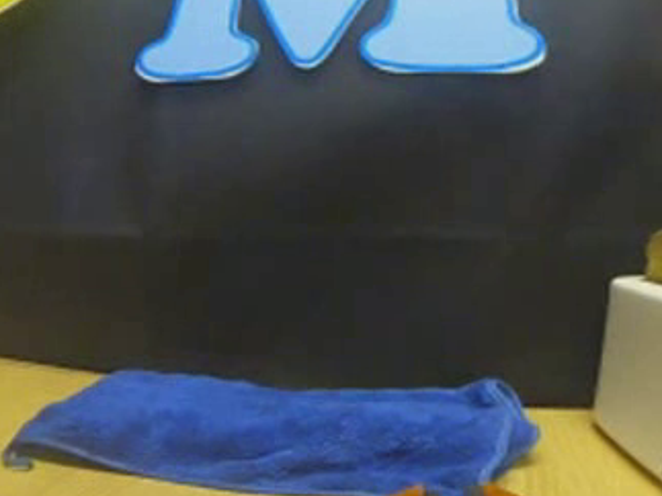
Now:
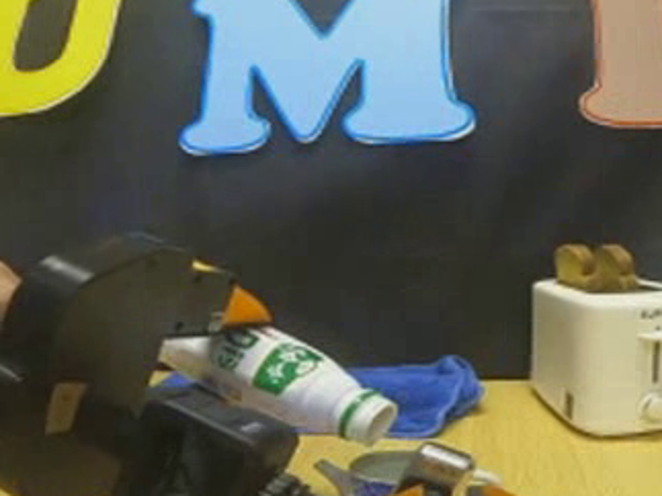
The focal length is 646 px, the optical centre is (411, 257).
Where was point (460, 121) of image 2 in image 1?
[523, 50]
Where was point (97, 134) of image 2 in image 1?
[34, 58]
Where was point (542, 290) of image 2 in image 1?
[626, 288]
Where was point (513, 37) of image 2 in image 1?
out of view
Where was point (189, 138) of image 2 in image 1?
[148, 60]
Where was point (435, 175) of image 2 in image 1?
[479, 122]
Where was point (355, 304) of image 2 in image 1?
[358, 298]
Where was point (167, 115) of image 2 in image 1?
[124, 33]
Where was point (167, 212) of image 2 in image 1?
[105, 157]
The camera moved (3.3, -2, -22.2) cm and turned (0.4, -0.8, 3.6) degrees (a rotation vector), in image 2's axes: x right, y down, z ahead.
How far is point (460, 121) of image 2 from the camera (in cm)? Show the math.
Same point in image 1: (523, 50)
Lens distortion: too large to triangulate
Estimated depth ≈ 75.8 cm
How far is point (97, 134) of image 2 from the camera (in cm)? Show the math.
Same point in image 1: (34, 58)
Lens distortion: too large to triangulate
Estimated depth ≈ 79.0 cm
